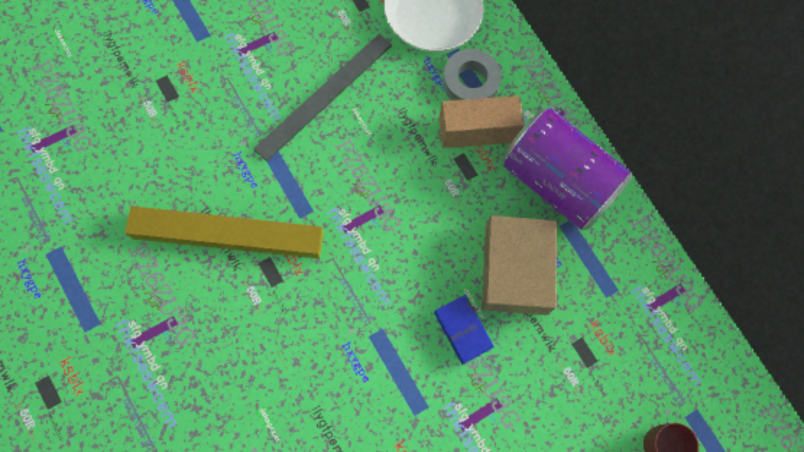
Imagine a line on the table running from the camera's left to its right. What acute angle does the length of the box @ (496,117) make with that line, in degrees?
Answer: 6
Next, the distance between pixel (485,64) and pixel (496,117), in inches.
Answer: 3.0
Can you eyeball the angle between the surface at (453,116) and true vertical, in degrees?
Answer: 89
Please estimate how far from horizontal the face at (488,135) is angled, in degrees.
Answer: 89
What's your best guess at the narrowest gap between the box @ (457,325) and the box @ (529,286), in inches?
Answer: 0.4
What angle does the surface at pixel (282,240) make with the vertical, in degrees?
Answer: 90
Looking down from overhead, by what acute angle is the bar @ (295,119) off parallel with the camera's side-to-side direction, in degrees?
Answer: 47
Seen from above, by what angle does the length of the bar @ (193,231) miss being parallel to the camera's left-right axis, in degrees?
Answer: 6
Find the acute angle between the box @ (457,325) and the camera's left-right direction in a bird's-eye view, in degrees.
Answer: 62
